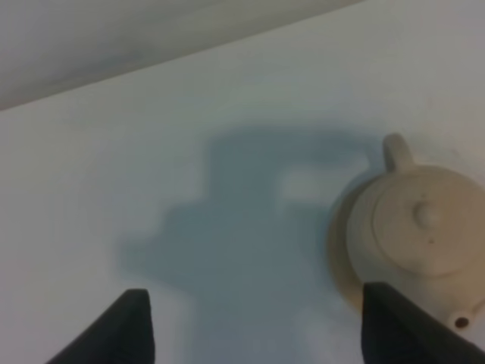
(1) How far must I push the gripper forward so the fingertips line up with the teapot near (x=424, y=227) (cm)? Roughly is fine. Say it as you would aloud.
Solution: Twelve centimetres.
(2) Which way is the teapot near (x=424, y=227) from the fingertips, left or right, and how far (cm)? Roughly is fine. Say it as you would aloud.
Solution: Ten centimetres to the right.
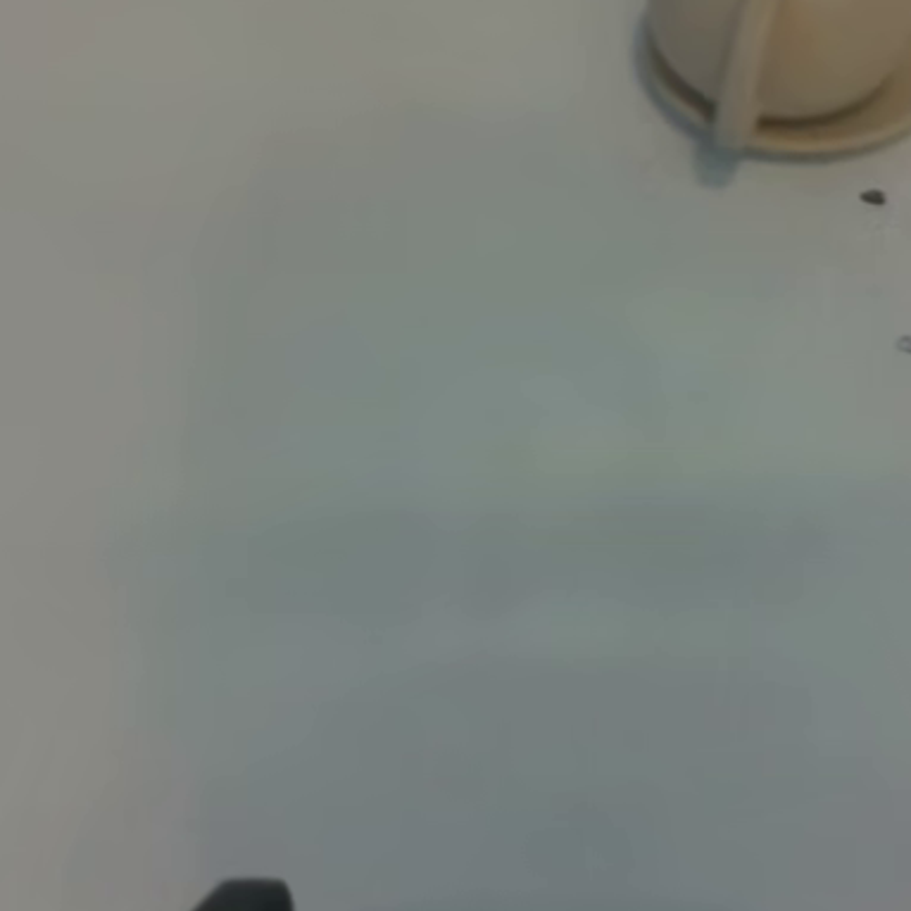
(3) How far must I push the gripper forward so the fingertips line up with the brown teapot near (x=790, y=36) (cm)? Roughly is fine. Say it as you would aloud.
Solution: Thirty-eight centimetres.
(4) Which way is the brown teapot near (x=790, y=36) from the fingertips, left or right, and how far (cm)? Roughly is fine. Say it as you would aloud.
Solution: Seven centimetres to the right.
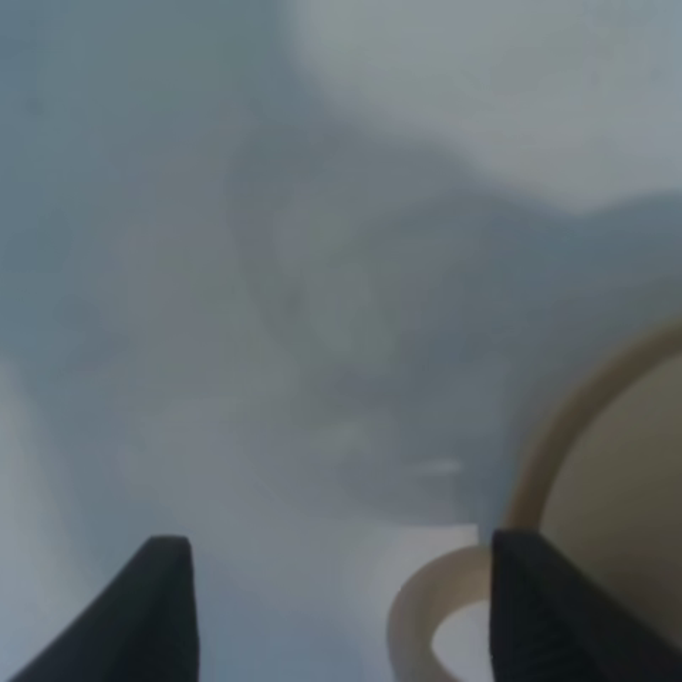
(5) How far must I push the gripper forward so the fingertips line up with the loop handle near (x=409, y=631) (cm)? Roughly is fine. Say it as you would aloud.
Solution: Six centimetres.
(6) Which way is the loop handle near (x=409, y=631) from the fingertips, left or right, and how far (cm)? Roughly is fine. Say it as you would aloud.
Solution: Two centimetres to the right.
